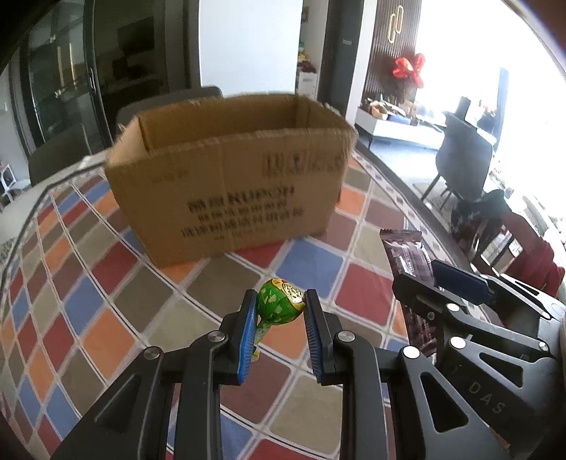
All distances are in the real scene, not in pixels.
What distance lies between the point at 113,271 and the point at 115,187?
154 mm

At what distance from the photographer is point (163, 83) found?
1054 mm

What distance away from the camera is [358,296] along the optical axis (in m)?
0.234

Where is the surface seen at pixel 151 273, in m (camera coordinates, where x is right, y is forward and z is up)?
(-0.160, 0.235, -0.040)

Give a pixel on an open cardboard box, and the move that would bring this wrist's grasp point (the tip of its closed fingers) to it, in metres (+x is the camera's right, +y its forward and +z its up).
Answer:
[226,180], offset (-0.045, 0.045, 0.086)

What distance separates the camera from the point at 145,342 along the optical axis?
7.12 inches

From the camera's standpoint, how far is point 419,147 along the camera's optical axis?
7.407ft

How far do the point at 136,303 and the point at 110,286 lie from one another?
0.053 m

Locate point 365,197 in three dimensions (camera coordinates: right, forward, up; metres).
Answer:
(0.148, 0.352, 0.074)

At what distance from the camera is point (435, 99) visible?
2.005 m

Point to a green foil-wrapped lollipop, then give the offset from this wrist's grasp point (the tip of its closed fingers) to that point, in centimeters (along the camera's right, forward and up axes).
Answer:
(279,300), offset (0.0, -2.6, 0.5)

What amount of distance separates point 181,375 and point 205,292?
17.1 cm

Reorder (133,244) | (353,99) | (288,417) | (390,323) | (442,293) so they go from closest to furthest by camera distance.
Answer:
(442,293) < (288,417) < (390,323) < (133,244) < (353,99)

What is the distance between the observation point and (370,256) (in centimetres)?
27.2

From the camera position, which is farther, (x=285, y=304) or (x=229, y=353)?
(x=285, y=304)

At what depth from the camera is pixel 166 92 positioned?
1.112 m

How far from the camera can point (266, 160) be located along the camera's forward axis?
0.172m

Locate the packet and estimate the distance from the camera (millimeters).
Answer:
(406, 259), 138 millimeters

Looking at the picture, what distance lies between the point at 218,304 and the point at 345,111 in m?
3.035

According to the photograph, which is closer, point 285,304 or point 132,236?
point 285,304
